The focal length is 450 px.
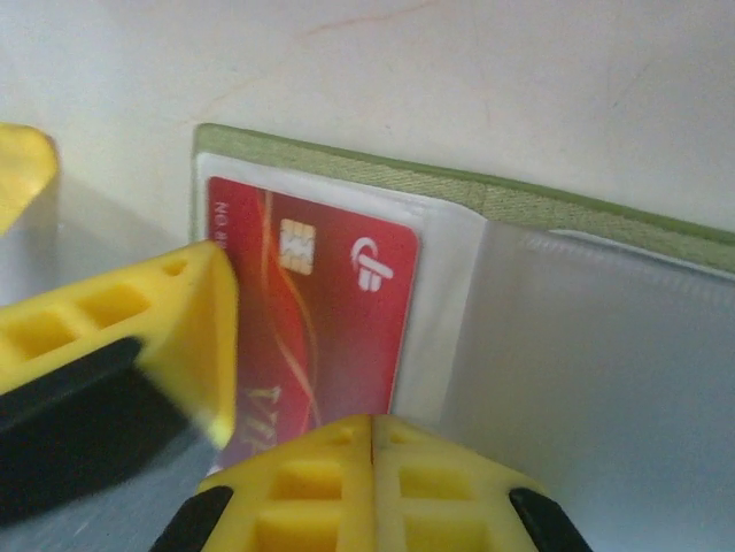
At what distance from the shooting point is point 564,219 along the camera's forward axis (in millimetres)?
77

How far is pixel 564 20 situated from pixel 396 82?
0.030 metres

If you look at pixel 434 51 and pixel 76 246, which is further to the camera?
pixel 76 246

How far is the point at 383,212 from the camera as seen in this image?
0.310ft

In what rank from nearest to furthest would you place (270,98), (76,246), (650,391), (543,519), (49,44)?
(543,519) < (650,391) < (270,98) < (49,44) < (76,246)

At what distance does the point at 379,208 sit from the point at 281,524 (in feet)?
0.198

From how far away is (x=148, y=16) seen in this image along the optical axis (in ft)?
0.367

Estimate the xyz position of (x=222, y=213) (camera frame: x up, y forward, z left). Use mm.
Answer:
(16, 117, 37)

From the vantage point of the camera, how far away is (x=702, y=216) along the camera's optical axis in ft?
0.223

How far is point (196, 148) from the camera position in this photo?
11.6 cm

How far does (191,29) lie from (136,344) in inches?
3.10

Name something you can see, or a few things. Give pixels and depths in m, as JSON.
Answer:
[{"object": "card holder", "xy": [482, 190], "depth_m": 0.083}, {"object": "red card", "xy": [333, 288], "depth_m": 0.105}]

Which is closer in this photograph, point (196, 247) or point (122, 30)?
point (196, 247)

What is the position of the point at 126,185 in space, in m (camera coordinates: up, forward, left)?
(0.027, 0.135, 0.072)

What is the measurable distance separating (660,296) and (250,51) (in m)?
0.095

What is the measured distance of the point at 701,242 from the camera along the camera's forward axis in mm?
69

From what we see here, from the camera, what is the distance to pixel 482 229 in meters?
0.085

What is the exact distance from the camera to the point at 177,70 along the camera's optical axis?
11.2cm
